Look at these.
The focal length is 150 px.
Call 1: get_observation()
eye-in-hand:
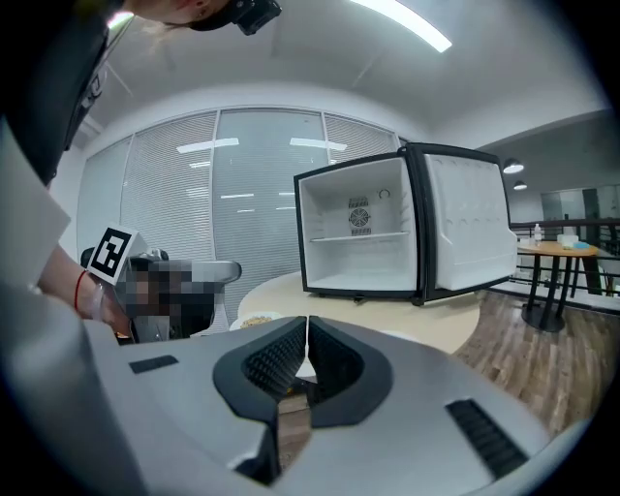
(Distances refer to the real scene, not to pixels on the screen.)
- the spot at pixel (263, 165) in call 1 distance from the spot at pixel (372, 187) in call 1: 1041 mm.
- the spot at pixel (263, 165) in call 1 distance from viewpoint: 1197 mm.
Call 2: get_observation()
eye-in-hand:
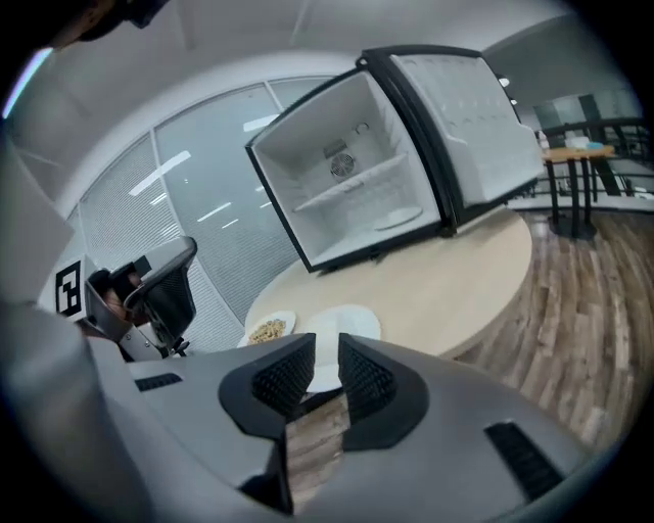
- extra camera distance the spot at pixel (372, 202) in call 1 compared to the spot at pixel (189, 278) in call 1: 480 mm.
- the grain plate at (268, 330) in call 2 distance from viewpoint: 305 mm.
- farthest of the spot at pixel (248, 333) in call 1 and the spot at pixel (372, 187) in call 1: The spot at pixel (372, 187) in call 1.
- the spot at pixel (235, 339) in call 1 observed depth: 65 mm.
